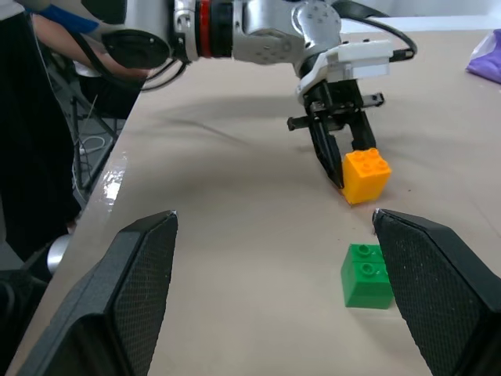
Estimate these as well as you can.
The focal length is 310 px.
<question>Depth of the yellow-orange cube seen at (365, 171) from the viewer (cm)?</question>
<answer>26.4</answer>
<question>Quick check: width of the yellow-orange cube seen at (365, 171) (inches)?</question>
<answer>1.5</answer>
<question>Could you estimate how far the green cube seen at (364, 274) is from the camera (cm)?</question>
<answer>19.9</answer>
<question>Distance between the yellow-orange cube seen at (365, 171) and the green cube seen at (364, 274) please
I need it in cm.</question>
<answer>9.9</answer>
